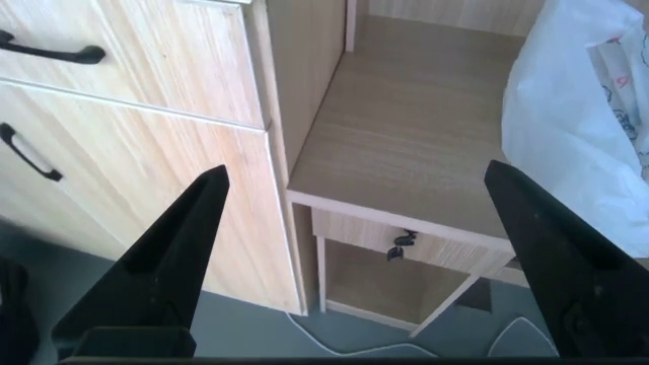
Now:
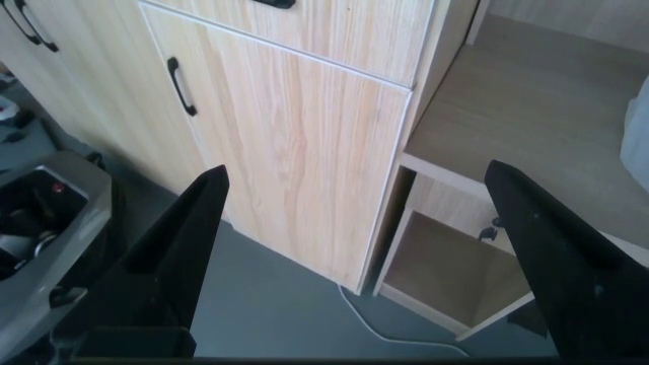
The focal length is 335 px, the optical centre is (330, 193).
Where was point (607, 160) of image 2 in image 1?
[492, 156]
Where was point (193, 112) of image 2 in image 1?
[56, 176]
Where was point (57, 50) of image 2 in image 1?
out of view
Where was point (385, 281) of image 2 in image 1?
[328, 298]
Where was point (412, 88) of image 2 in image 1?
[266, 128]
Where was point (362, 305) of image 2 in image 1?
[312, 325]
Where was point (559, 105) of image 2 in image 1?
[442, 105]
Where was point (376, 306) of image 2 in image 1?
[327, 322]
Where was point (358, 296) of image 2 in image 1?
[307, 317]
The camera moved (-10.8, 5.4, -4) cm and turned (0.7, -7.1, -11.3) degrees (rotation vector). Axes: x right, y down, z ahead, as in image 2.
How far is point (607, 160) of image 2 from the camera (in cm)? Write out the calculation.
In image 1: (492, 156)
Lens distortion: small
Without the rotation = (492, 156) rotated by (-0.7, 7.1, 11.3) degrees = (551, 197)
Parallax in x = 551 - 607 = -56 px
Pixels from centre = 551 - 330 = 221 px
Depth = (focal length * move right - pixels from centre * move ahead) / parallax = (335 * (-10.8) - 221 * (-4)) / (-56) = (-3618 - (-884)) / (-56) = -2734 / (-56) = 48.8 cm
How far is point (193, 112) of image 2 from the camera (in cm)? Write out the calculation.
In image 1: (56, 176)
Lens distortion: too large to triangulate
Estimated depth ≈ 64.4 cm
